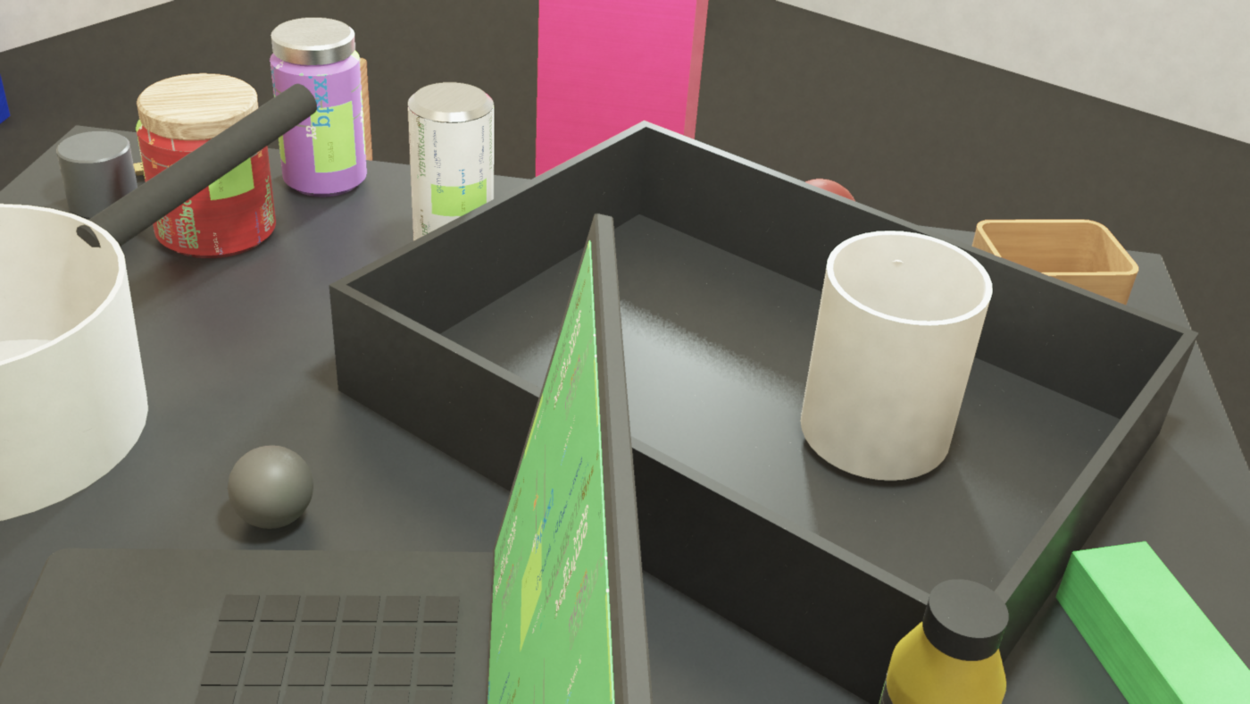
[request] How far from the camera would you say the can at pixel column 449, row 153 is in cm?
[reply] 78.5 cm.
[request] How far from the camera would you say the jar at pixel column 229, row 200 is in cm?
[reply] 84.7 cm.
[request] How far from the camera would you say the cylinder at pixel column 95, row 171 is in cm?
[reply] 88.3 cm.
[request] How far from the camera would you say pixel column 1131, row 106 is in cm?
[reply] 338.7 cm.
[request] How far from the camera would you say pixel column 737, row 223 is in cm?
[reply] 89.8 cm.
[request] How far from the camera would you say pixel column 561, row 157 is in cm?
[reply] 205.4 cm.
